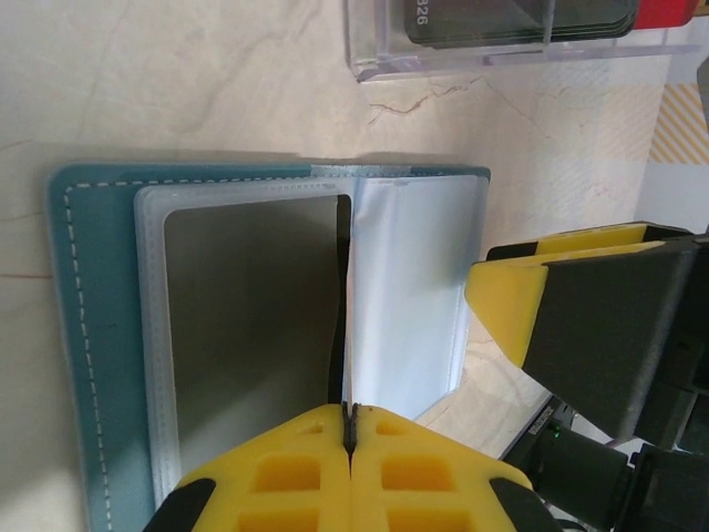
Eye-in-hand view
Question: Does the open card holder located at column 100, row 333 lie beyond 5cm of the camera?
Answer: yes

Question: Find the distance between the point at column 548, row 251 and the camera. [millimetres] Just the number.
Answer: 185

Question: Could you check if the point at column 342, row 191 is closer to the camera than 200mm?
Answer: yes

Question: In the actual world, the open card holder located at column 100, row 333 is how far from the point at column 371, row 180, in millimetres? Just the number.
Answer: 82

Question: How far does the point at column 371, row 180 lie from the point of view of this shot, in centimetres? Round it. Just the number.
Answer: 13

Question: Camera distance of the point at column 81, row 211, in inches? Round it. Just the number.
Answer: 3

